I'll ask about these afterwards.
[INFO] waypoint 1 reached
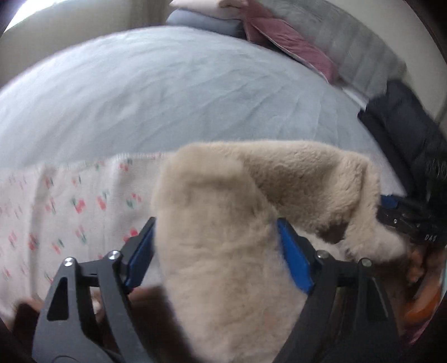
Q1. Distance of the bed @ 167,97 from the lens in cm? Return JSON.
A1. {"result_cm": 20.9}

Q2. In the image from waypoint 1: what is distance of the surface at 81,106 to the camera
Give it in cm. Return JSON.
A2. {"result_cm": 16.7}

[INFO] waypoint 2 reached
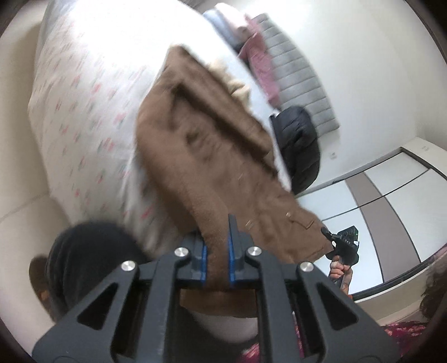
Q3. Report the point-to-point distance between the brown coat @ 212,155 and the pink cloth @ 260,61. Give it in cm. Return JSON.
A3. {"result_cm": 155.8}

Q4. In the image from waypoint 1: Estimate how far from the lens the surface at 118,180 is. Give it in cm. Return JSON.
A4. {"result_cm": 12.5}

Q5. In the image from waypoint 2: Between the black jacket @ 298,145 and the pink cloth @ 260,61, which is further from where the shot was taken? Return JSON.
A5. {"result": "pink cloth"}

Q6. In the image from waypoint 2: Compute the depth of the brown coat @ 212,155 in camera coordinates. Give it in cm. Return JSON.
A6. {"result_cm": 31.0}

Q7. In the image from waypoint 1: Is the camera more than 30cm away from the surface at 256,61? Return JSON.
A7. {"result": true}

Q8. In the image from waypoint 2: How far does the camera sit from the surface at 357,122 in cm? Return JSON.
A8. {"result_cm": 140.5}

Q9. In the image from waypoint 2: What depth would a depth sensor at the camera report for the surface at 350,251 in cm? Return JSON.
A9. {"result_cm": 34.9}

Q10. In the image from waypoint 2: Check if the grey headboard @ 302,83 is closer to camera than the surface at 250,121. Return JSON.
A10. {"result": false}

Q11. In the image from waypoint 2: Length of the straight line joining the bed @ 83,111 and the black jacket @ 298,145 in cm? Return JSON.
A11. {"result_cm": 85.3}

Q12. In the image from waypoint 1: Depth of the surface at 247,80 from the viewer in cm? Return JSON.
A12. {"result_cm": 31.5}

